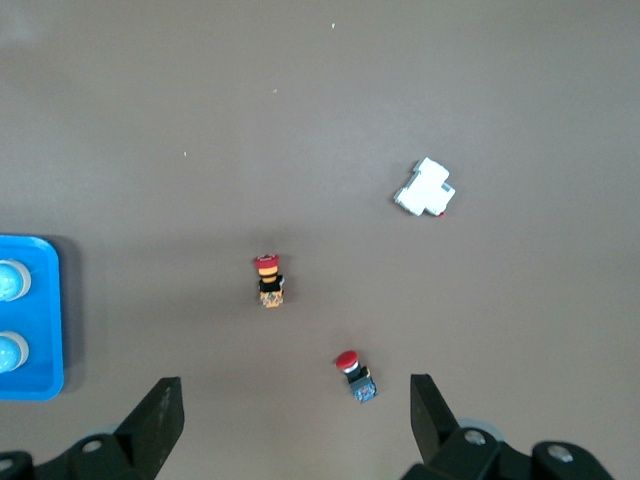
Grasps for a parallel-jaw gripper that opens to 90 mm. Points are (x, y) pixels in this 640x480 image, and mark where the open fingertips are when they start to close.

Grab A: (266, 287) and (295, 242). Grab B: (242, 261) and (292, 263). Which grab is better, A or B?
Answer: B

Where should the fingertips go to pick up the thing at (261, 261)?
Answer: [[254, 281], [290, 276]]

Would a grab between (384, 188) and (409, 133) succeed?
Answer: No

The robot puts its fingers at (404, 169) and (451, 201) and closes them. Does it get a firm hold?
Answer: Yes

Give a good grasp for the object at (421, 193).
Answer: [[404, 170], [447, 206]]

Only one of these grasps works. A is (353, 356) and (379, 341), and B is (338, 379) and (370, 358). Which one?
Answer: B

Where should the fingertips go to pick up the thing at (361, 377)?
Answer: [[340, 379], [374, 365]]

